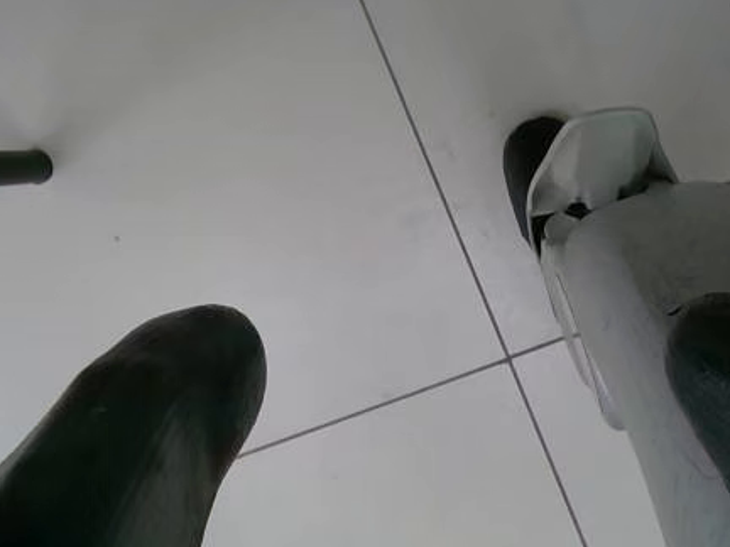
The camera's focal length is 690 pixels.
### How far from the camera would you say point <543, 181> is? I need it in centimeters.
27.7 cm

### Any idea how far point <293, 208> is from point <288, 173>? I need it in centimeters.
3.1 cm

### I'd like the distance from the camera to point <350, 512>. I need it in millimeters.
668 mm

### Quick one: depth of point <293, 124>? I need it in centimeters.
58.1 cm

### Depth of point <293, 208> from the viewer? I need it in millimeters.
600 mm

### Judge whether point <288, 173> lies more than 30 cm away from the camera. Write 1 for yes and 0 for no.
1

